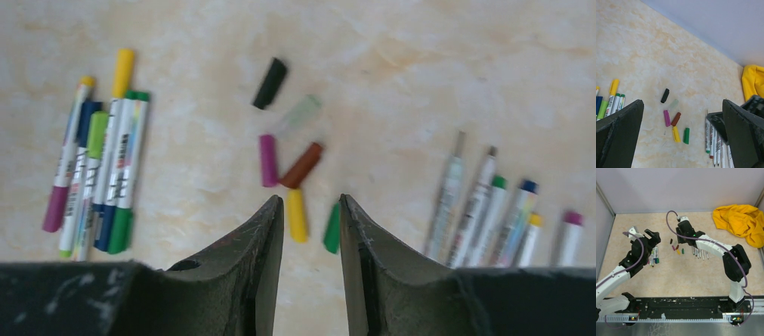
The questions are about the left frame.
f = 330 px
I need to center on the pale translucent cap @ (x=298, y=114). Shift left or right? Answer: left
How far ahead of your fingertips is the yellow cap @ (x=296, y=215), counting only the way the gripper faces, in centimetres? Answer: 4.9 cm
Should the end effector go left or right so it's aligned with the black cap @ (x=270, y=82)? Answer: left
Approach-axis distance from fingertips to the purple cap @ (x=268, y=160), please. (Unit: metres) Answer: 0.083 m
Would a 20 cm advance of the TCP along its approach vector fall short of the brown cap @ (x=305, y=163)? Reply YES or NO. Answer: NO
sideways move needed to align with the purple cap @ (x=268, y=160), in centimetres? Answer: 3.7 cm left
